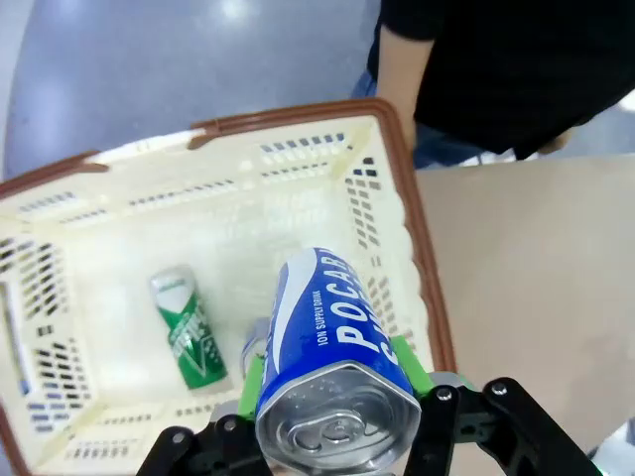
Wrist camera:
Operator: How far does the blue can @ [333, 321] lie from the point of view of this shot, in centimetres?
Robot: 12.4 centimetres
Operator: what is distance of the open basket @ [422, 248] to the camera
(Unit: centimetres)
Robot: 27.9 centimetres
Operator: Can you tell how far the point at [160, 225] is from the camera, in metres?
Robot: 0.409 metres
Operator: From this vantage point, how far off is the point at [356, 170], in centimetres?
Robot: 35.3 centimetres
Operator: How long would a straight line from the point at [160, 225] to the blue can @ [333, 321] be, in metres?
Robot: 0.357 metres
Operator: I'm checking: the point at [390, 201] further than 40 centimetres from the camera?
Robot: no
